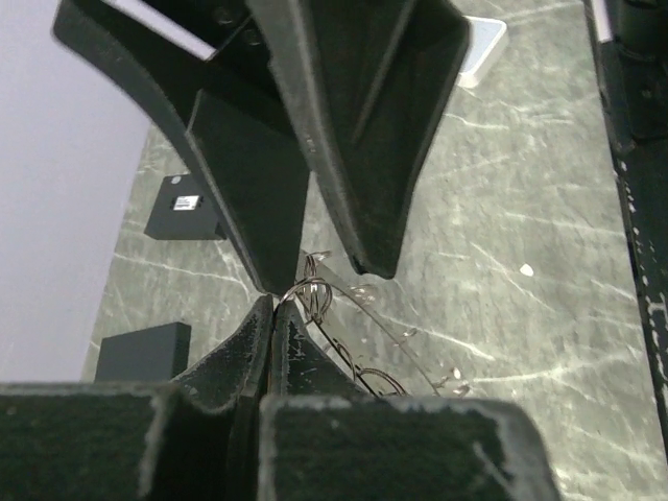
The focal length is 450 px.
(1) how far is it the spot at pixel x=485, y=36 to the spot at pixel x=249, y=257
Report lengths in cm. Roughly is fine.
Solution: It comes to 45 centimetres.
(2) How far from the spot at pixel x=529, y=93 is the spot at pixel x=133, y=29? Report lengths in cm. Roughly is fine.
Solution: Estimated: 42 centimetres.
(3) Which is nearer in depth, the spot at pixel x=529, y=93 or the spot at pixel x=261, y=420?
Solution: That's the spot at pixel x=261, y=420.
(4) Please tell me the depth of the spot at pixel x=569, y=235 as seen from the camera. Report lengths in cm. Roughly is fine.
Solution: Looks like 39 centimetres.
(5) depth of the spot at pixel x=133, y=29
Report lengths in cm. Roughly is fine.
Solution: It's 14 centimetres away.
(6) the spot at pixel x=485, y=36 vs the spot at pixel x=249, y=257, which is further away
Solution: The farther one is the spot at pixel x=485, y=36.
(7) please estimate depth for the spot at pixel x=51, y=227
Report lengths in cm. Roughly is fine.
Solution: It's 65 centimetres away.
(8) What is the direct line distance between the spot at pixel x=51, y=227 and the spot at pixel x=569, y=235? Report lengths in cm. Roughly is fine.
Solution: The distance is about 68 centimetres.
